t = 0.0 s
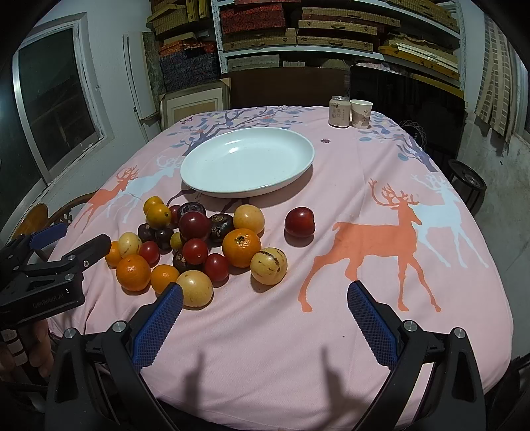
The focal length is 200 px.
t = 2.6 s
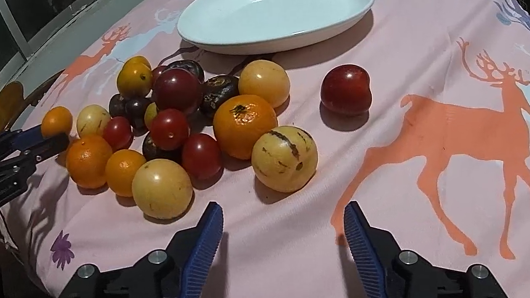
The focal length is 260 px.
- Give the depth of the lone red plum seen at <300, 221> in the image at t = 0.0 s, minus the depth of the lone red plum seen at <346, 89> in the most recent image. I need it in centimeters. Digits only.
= 6.7
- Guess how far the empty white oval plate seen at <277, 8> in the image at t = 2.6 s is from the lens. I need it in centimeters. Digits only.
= 32.6
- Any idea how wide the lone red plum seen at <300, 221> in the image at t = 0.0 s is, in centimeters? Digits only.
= 3.7
